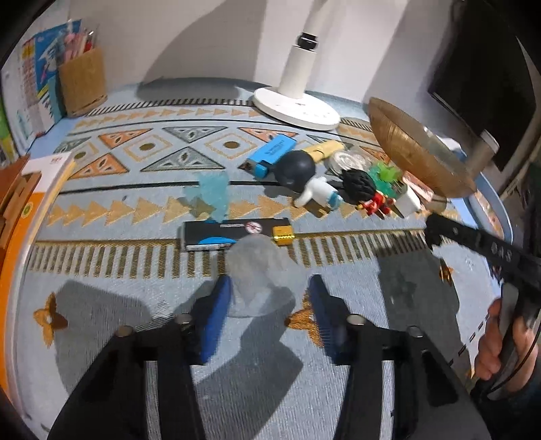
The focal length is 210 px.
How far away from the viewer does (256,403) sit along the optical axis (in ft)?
0.29

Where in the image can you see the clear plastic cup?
[260, 274]

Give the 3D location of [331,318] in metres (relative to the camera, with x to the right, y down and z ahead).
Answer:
(0.026, 0.038, 0.076)

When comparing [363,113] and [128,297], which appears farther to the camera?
[363,113]

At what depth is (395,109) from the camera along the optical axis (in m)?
0.35

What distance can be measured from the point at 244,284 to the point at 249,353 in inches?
1.79

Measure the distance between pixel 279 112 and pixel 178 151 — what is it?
0.529ft

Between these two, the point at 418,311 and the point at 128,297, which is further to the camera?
the point at 418,311

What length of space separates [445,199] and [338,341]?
420 millimetres

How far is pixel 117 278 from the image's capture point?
0.370 feet

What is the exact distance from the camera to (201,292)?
0.409 feet

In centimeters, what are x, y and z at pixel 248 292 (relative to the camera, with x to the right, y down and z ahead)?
(-1.3, 4.3, 12.9)

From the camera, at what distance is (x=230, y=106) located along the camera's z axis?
0.29 meters

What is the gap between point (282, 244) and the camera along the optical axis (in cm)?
15.8

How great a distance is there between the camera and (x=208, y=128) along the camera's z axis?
23.8 centimetres

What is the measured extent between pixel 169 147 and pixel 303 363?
23.8 centimetres

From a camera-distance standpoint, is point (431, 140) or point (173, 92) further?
point (431, 140)

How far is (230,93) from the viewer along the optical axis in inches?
12.78
